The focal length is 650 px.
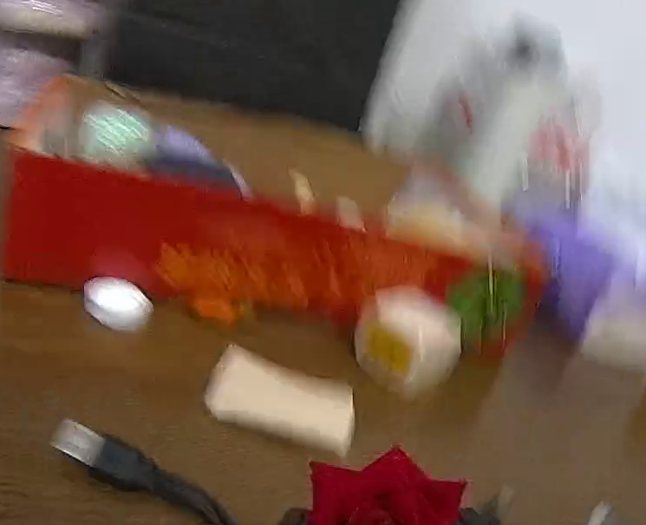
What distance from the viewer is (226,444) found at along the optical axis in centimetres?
25.0

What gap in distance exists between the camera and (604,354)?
18.93 inches

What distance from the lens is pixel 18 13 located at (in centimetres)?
49.9

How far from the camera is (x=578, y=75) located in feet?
2.402

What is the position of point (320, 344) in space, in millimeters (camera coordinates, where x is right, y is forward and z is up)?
(-2, 348, -44)

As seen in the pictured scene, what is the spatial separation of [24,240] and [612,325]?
0.433 m

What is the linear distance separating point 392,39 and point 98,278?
0.381 meters

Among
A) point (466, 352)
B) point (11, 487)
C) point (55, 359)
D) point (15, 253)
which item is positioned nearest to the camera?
point (11, 487)

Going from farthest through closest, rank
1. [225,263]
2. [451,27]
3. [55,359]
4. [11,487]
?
[451,27], [225,263], [55,359], [11,487]

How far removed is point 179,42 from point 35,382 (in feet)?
1.299

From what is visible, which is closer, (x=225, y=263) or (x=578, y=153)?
(x=225, y=263)

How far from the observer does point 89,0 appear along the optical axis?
532 mm

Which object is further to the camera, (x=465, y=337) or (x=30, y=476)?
(x=465, y=337)

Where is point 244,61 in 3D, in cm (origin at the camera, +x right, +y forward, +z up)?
(-7.3, 57.5, 18.6)

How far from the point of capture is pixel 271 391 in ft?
0.921

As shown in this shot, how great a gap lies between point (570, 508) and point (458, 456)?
6.1 centimetres

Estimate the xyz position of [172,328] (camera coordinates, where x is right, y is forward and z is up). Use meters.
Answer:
(-0.076, 0.319, -0.032)

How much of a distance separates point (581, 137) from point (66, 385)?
2.165 feet

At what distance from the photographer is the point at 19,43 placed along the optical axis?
0.525m

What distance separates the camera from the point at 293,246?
13.59 inches

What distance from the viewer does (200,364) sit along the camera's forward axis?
0.297 m

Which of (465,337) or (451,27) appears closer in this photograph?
(465,337)

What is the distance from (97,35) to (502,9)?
1.441 ft
